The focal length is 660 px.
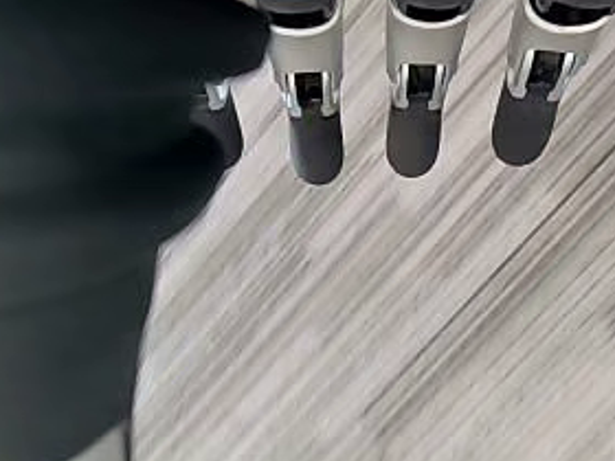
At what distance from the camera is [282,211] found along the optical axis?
0.679 metres

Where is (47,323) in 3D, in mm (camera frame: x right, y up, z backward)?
(-21, -8, -57)

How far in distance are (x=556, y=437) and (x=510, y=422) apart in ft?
0.133

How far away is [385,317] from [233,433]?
0.208m

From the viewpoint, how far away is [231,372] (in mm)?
699

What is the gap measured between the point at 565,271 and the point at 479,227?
0.275 ft

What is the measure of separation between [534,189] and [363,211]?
0.163 m

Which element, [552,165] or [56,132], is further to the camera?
[552,165]

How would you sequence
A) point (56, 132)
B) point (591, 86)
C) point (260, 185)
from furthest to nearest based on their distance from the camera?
point (260, 185) → point (591, 86) → point (56, 132)

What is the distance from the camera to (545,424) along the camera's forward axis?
0.567 m

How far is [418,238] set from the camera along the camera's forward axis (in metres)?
0.616

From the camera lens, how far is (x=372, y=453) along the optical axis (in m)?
0.631

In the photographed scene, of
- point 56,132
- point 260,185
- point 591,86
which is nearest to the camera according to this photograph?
point 56,132

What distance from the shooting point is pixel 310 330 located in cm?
66.1

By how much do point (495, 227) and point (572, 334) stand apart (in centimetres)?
11.4

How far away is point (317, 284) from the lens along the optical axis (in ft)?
2.160

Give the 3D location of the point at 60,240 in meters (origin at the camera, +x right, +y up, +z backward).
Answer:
(-0.019, -0.001, -0.053)

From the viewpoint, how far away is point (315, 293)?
0.659 metres

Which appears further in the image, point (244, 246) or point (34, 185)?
point (244, 246)

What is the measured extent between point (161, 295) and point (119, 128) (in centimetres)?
70.9

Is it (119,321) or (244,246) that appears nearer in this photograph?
(119,321)

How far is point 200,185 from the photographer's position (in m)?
0.062

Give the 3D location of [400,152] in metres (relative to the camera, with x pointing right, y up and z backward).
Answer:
(0.028, 0.024, -0.198)
